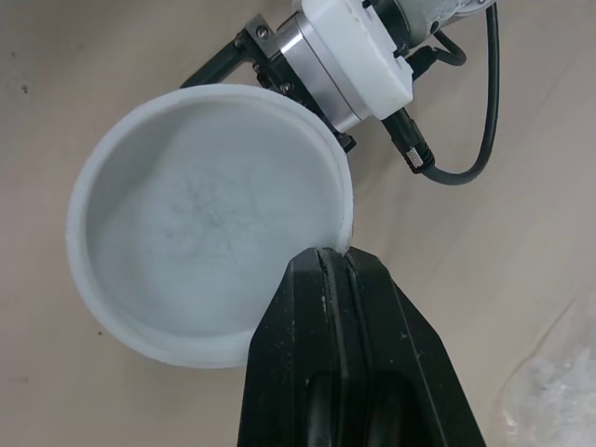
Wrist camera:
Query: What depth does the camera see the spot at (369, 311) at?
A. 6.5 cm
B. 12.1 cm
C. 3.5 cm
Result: A
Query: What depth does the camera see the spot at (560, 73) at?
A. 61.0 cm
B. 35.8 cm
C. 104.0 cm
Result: B
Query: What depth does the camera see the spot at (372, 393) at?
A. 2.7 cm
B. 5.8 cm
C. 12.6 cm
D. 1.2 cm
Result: B
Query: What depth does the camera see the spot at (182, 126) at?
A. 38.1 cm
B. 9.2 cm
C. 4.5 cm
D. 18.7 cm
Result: B
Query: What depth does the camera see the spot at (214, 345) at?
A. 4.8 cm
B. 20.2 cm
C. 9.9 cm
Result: C
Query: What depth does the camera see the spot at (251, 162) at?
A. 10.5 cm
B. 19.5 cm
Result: A
